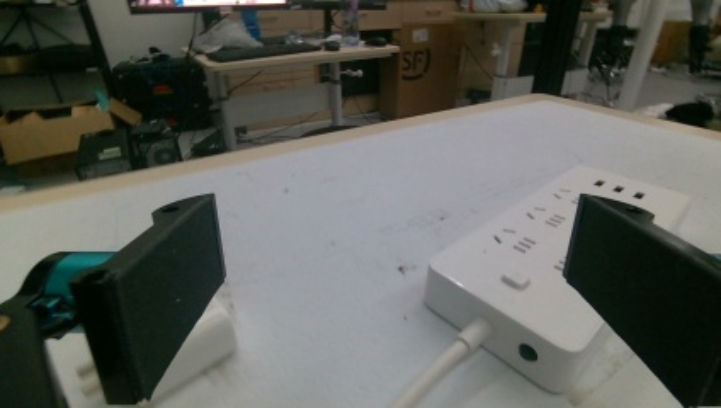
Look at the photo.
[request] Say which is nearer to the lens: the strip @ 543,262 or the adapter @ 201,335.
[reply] The adapter
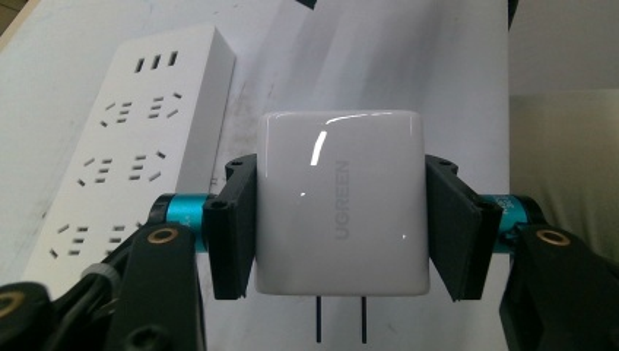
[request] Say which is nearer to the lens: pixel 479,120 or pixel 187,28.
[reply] Pixel 479,120
